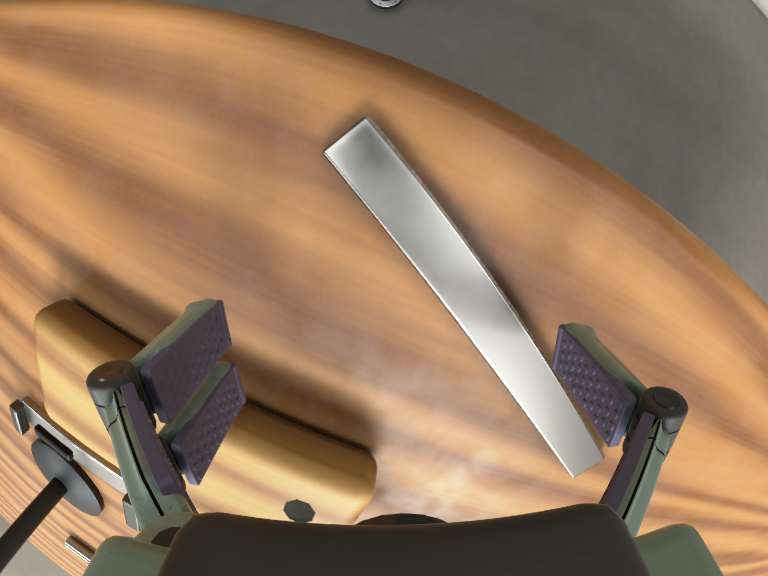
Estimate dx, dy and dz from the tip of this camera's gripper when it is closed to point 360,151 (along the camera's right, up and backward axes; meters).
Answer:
(-0.013, 0.075, -0.005)

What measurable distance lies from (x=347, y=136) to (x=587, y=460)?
20.8 cm

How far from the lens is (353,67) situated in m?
0.13

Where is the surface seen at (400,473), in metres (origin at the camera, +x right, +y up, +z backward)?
(0.009, -0.106, -0.195)

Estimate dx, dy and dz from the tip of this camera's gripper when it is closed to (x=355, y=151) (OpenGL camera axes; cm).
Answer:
(-1.5, 7.5, -0.5)

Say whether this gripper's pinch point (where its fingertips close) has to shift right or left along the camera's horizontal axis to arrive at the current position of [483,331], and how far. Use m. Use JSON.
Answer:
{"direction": "right", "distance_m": 0.039}

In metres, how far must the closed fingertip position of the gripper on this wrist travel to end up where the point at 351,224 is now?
0.06

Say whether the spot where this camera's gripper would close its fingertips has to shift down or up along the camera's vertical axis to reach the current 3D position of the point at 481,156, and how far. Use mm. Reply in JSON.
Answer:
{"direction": "up", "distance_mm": 76}

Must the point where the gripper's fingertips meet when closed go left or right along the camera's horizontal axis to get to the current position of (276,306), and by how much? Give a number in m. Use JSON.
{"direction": "left", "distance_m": 0.054}

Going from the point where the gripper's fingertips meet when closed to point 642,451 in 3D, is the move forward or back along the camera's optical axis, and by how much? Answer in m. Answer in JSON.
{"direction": "back", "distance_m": 0.066}

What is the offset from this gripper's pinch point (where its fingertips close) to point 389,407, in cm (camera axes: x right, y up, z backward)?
(-0.1, -3.7, -5.0)

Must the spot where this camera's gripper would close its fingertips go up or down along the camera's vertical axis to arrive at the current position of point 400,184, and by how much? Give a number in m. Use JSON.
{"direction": "up", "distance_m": 0.063}

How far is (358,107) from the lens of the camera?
5.43 inches

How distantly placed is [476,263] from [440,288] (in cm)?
1.8

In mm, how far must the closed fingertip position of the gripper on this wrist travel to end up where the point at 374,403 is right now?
61

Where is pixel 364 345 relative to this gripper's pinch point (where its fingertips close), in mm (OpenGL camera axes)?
(-13, -3, -40)

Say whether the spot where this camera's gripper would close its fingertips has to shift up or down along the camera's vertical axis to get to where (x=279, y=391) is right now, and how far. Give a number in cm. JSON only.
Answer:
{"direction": "down", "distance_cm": 3.0}

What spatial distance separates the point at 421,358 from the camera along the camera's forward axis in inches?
6.71

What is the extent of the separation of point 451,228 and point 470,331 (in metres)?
0.04

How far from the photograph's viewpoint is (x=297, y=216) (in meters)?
0.15
